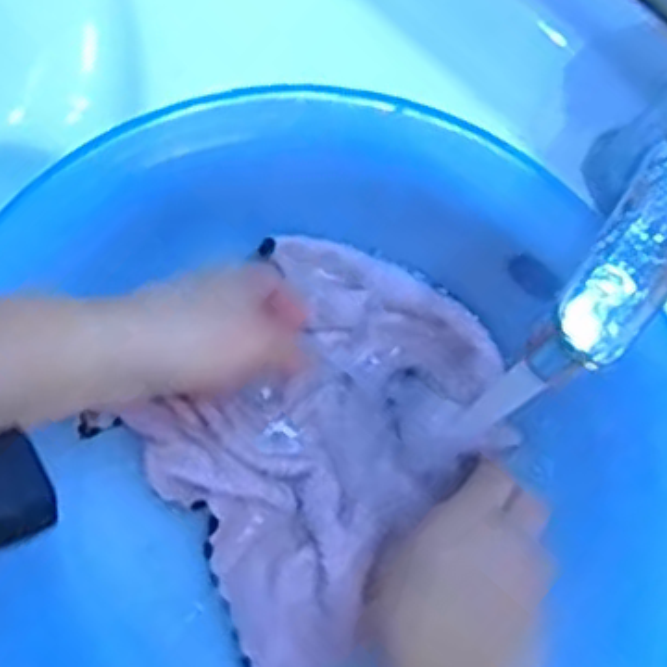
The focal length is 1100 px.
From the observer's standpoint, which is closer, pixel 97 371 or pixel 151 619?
pixel 97 371

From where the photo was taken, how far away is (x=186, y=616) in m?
0.573

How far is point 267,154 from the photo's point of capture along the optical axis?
21.02 inches

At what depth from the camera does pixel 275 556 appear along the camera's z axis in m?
0.576

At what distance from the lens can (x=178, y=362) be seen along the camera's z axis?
0.427 metres

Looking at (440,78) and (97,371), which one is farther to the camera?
(440,78)

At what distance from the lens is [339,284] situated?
582 millimetres

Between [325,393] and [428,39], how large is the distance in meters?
0.190

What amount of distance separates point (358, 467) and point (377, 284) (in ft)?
0.316

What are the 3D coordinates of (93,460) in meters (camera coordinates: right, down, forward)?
(-0.125, 0.065, 0.575)

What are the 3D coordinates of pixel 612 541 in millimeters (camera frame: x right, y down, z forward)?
(130, 96, 530)

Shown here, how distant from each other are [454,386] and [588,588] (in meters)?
0.119

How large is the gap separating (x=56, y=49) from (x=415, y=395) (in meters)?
0.255

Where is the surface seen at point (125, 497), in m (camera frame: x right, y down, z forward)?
(-0.109, 0.085, 0.578)

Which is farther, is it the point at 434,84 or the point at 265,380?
the point at 265,380

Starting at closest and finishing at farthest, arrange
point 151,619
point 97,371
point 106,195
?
point 97,371 → point 106,195 → point 151,619

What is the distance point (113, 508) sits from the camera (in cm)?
57.4

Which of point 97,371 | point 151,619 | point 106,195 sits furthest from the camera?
point 151,619

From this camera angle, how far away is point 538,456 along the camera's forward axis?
57.3 cm

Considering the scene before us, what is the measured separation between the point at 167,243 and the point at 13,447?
0.206 meters

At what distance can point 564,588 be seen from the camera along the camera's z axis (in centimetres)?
53.5

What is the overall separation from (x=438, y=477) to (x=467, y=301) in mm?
93

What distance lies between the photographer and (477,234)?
58.0 cm
